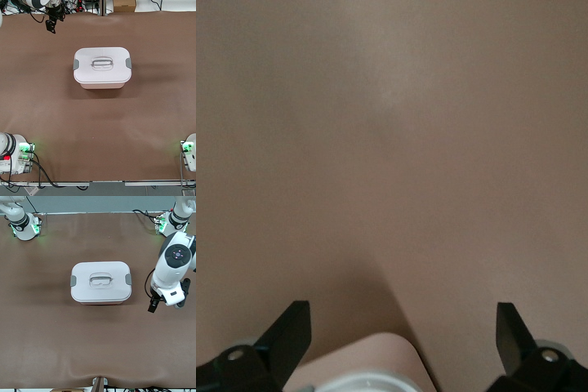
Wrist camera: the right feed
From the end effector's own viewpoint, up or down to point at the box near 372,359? Move down in the image.
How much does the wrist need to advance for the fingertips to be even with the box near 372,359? Approx. 0.154 m.
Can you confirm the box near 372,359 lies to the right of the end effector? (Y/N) N.
